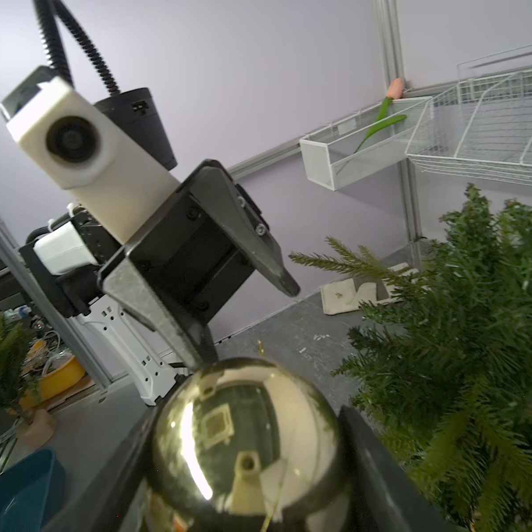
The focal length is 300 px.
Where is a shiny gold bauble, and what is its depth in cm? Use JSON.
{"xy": [247, 451], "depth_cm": 6.7}
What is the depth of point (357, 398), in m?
0.282
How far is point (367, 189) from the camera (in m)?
0.855
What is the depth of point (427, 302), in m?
0.234
